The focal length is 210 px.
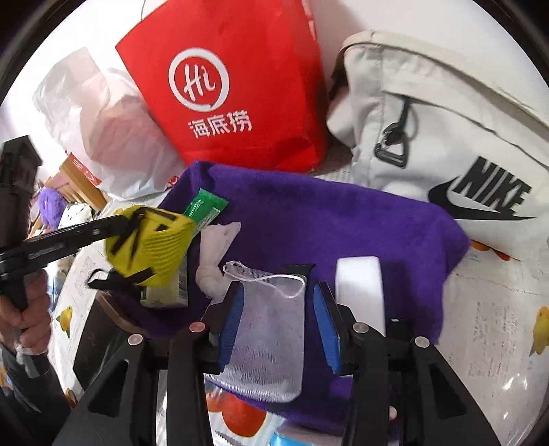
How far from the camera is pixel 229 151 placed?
0.858ft

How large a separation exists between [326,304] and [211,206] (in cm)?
20.8

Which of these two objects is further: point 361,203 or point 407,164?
point 361,203

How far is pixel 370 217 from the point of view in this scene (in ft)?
0.65

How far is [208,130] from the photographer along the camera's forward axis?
239 mm

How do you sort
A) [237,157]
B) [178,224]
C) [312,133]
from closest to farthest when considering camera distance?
1. [178,224]
2. [312,133]
3. [237,157]

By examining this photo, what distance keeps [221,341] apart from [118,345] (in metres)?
0.15

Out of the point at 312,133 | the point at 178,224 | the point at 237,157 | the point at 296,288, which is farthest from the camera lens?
the point at 237,157

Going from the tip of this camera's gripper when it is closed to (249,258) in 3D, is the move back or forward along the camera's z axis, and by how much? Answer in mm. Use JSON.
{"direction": "forward", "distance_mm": 88}

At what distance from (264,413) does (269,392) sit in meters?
0.05

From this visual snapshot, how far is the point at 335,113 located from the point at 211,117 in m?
0.14

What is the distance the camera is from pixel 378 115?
0.512 feet

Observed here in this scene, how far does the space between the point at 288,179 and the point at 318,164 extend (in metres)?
0.06

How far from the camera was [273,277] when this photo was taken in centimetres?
18.5

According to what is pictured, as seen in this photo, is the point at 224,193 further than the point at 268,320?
Yes

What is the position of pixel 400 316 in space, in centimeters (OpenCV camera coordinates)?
(10.4, 7.1, 15.0)

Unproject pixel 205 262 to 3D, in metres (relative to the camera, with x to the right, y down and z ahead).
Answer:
(-0.076, 0.030, 0.207)

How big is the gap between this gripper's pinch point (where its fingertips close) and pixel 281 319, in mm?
41

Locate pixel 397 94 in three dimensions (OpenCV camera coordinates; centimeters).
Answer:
(10.0, -11.8, 13.0)

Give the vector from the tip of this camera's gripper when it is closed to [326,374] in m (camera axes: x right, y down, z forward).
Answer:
(0.037, 0.077, 0.011)

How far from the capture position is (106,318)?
144 mm

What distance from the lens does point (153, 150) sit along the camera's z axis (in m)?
0.29

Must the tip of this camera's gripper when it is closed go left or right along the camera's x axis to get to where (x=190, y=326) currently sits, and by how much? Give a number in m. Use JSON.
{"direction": "left", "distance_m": 0.037}

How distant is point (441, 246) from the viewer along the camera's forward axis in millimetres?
144

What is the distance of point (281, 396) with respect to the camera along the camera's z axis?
109mm

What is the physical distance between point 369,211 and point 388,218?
21 mm

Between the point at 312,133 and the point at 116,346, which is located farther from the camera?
the point at 312,133
